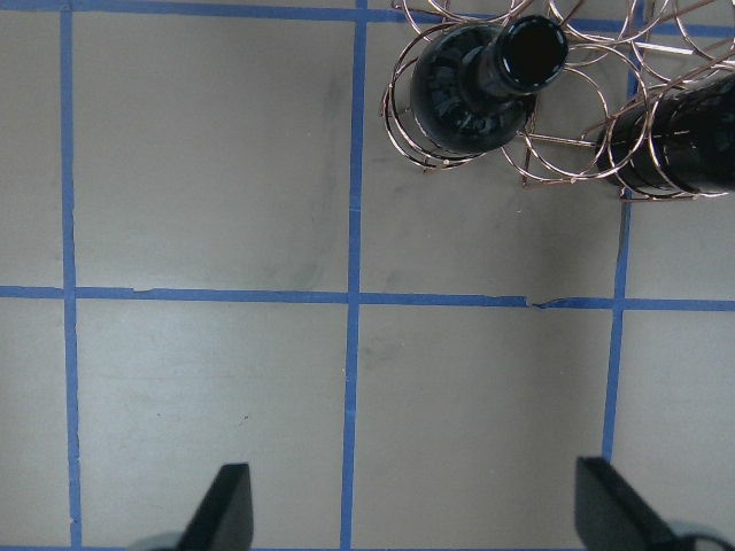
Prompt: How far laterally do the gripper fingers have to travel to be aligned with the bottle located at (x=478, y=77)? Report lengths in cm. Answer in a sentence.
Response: The sideways correction needed to align the end effector with the bottle located at (x=478, y=77) is 3.7 centimeters to the right.

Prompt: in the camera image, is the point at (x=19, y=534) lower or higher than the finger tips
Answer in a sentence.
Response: In the camera image, the point at (x=19, y=534) appears lower than the finger tips.

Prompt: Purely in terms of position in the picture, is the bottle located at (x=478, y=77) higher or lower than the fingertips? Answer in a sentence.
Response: In the picture, the bottle located at (x=478, y=77) appears higher than the fingertips.

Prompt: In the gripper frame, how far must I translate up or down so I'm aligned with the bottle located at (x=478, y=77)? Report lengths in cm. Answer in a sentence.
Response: For the arm to point straight at the bottle located at (x=478, y=77), its up/down shift in the gripper's own frame is 14.1 centimeters up.

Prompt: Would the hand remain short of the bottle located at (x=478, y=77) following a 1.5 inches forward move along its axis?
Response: yes

